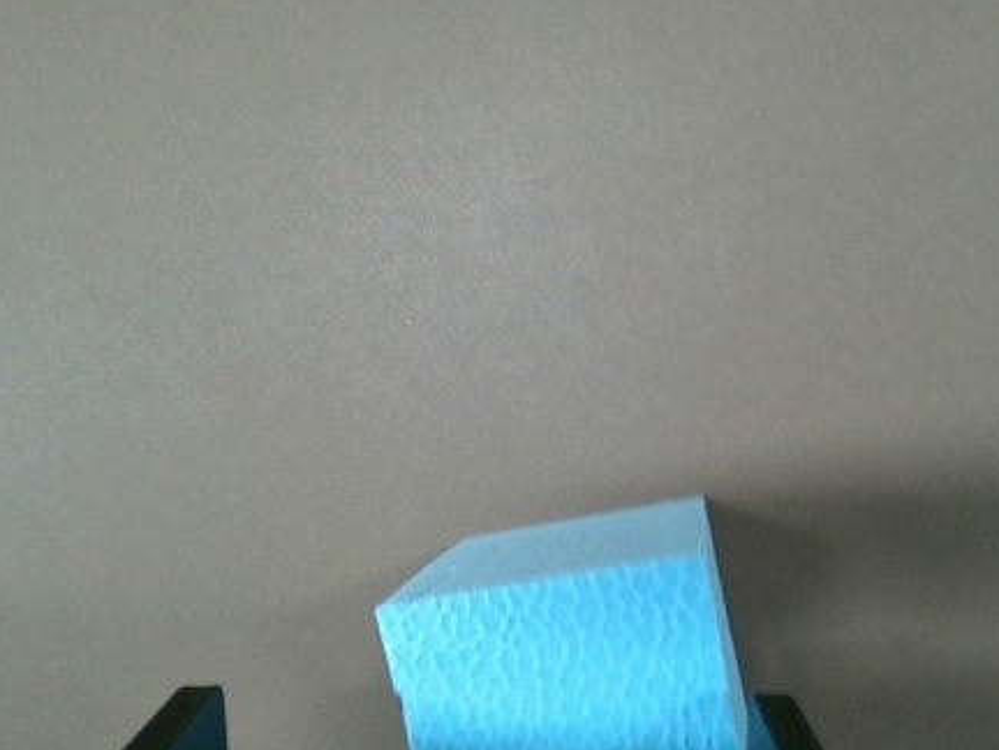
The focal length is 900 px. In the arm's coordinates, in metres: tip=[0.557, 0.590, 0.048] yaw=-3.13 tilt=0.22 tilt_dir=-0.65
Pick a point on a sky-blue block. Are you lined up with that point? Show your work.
Sky-blue block: at (560, 653)
Spot straight below the gripper: (495, 711)
Offset right in the image: about 0.013 m
Offset up in the image: about 0.013 m
Image right, in the arm's axes = (cos(yaw), sin(yaw)) = (cos(-3.13), sin(-3.13)) = (-1.000, -0.012)
Image up, in the arm's axes = (-sin(yaw), cos(yaw)) = (0.012, -1.000)
Move = offset right * image right + offset up * image up = 0.013 * (-1.000, -0.012) + 0.013 * (0.012, -1.000) = (-0.013, -0.013) m
Goal = tip + move = (0.557, 0.590) + (-0.013, -0.013) = (0.544, 0.577) m
Length of the move = sqrt((-0.013)^2 + (-0.013)^2) = 0.018 m
Lined up (within 0.02 m)? 0.018 < 0.02, so yes
